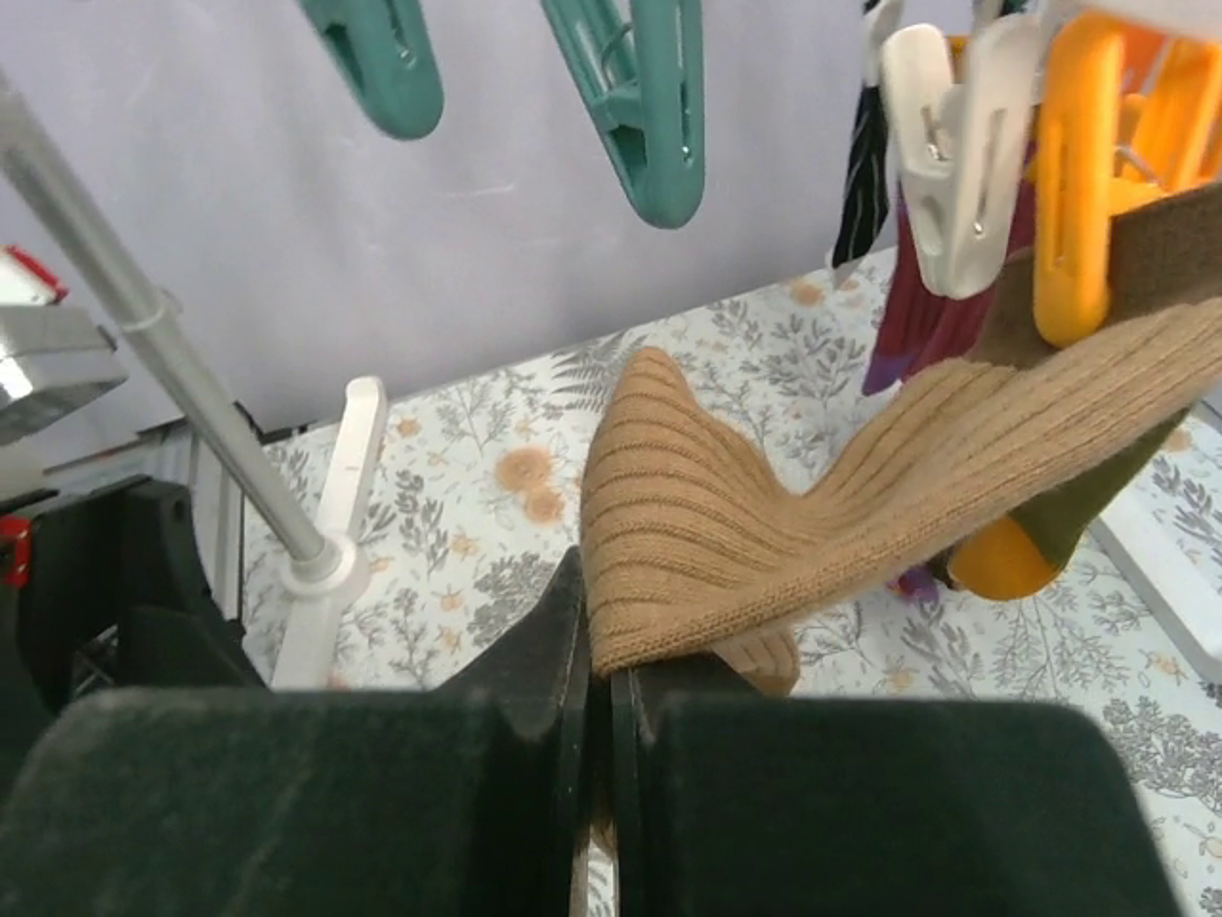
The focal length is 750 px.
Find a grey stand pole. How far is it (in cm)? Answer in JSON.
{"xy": [31, 161], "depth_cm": 28.2}
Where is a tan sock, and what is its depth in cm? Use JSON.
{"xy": [701, 554], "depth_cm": 10.5}
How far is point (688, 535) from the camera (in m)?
0.107
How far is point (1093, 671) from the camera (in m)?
0.436
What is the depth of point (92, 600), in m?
0.238
